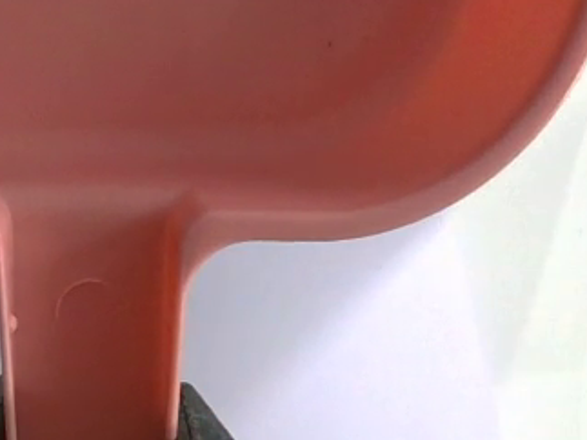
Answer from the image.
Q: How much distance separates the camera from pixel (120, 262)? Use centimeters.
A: Close to 11.1 cm.
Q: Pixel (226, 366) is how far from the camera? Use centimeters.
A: It's about 104.1 cm away.
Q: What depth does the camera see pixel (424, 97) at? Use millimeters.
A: The camera is 132 mm from pixel (424, 97).
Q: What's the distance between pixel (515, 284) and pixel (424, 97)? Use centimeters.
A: Around 105.7 cm, point to point.
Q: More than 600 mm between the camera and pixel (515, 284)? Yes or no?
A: Yes
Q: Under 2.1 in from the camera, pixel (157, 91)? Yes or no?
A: No
